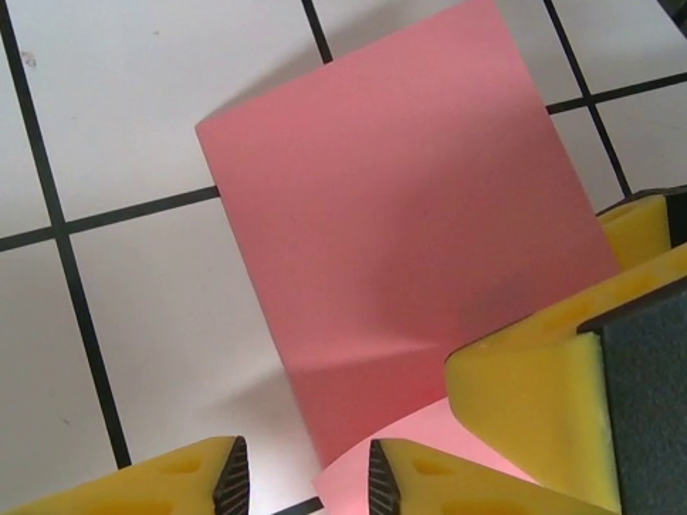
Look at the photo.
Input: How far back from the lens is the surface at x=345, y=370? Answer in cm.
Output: 17
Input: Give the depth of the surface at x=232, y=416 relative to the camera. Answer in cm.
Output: 16
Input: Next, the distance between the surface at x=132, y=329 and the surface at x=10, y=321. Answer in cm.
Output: 3
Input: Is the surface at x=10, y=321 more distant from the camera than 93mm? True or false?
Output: True
